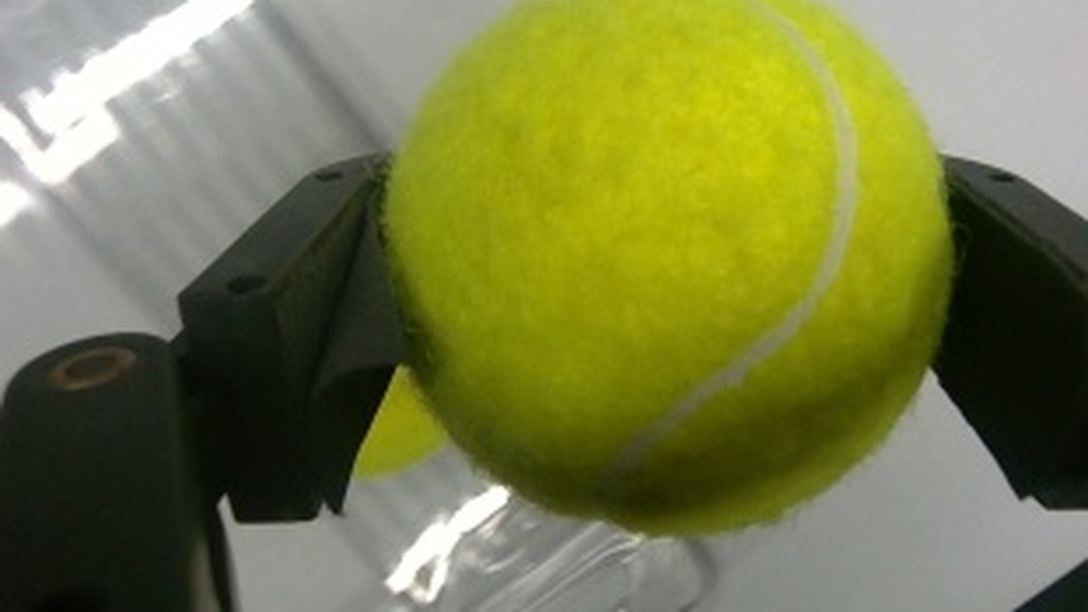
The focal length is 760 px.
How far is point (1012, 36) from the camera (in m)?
0.236
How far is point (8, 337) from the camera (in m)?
0.219
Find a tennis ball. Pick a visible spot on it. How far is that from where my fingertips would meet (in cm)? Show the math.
Where the fingertips would meet: at (656, 219), depth ≈ 10.8 cm
Tennis ball: at (669, 246), depth ≈ 7.8 cm
Ahead = object depth − fingertip depth = 7.8 − 10.8 = -3.0 cm
Right of the fingertips ≈ 0.0 cm
Down from the fingertips ≈ 0.4 cm
Total distance = √(ahead² + right² + down²) = √((-3.0)² + 0.0² + 0.4²) = 3.0 cm
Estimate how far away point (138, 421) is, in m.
0.065
